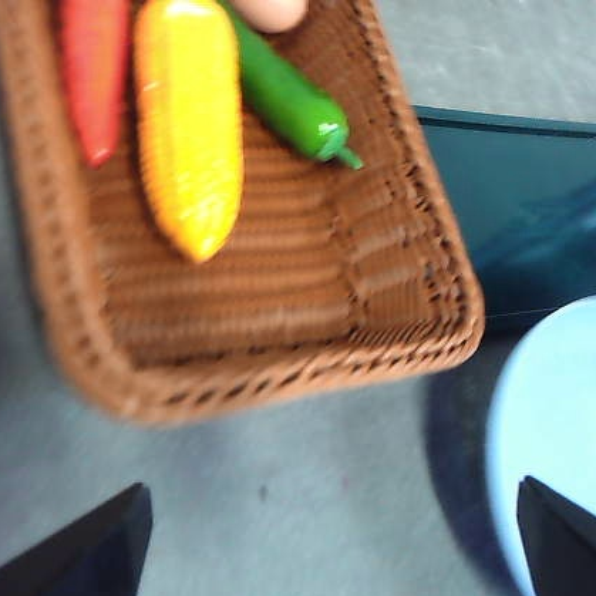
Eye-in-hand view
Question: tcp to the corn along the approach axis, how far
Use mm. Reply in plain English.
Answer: For the fingertips to be even with the corn, the arm must advance 200 millimetres.

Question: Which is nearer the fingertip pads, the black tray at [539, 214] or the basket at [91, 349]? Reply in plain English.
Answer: In the comparison of the black tray and the basket, the gripper's nearest is the basket.

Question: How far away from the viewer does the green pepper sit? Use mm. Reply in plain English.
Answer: The photo places the green pepper at a depth of 343 millimetres.

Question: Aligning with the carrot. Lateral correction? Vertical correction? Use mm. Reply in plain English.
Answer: The lateral and vertical move bringing the gripper in line with the carrot is 111 millimetres to the left and 82 millimetres up.

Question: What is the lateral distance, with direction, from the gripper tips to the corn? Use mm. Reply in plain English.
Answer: Compared with the fingertips, the corn sits off to the side by 66 millimetres to the left.

